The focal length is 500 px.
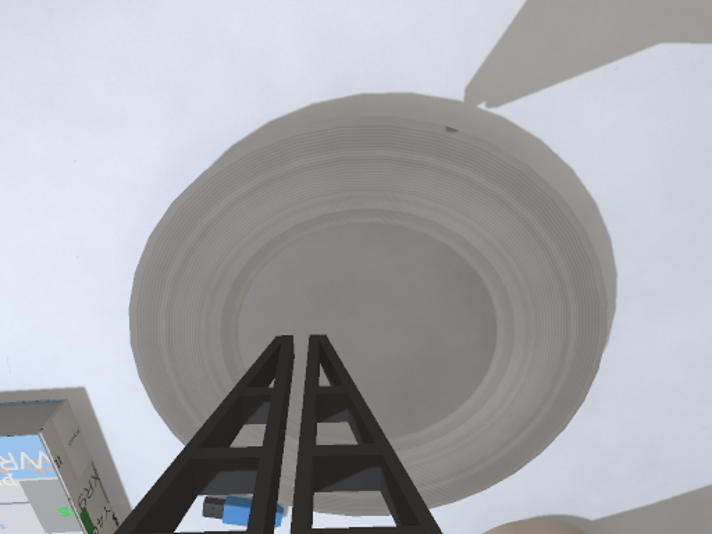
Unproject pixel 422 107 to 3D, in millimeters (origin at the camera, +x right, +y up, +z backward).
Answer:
(26, 62, -198)

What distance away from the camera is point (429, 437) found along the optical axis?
266 millimetres

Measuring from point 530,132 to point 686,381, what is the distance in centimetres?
15.9

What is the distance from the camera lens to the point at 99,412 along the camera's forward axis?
0.27 metres

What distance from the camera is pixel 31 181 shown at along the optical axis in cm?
21.1

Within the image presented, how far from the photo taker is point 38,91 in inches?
7.67

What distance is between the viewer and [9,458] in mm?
245

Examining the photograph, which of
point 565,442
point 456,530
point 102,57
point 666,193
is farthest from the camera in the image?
point 456,530

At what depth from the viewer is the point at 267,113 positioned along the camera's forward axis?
199 mm

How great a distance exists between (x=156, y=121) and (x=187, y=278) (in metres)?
0.07

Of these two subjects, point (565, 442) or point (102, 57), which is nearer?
point (102, 57)

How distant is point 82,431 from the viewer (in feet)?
0.89

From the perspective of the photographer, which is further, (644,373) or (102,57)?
(644,373)

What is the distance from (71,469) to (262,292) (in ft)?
0.47

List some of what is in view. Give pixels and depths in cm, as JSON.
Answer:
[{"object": "plug", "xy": [234, 511], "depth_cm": 28.9}, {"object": "plate", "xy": [392, 285], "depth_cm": 22.8}]

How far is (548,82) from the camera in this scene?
19.4 cm

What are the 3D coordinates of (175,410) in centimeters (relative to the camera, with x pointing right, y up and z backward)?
(-8.8, -7.1, -24.8)

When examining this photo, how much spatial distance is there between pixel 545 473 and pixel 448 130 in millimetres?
208
